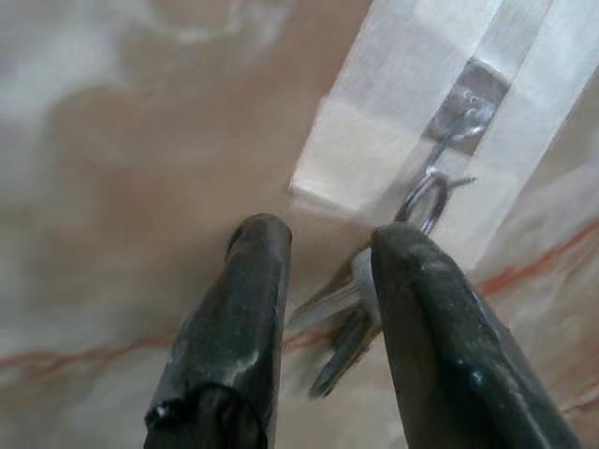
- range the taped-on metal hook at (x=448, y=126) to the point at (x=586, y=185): 3 inches
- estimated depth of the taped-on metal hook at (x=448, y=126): 4 inches
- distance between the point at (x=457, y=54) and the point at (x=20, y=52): 4 inches
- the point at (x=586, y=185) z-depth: 6 inches
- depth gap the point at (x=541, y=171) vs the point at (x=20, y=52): 3 inches
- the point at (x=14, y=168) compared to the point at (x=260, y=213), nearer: The point at (x=14, y=168)
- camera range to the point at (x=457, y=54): 4 inches
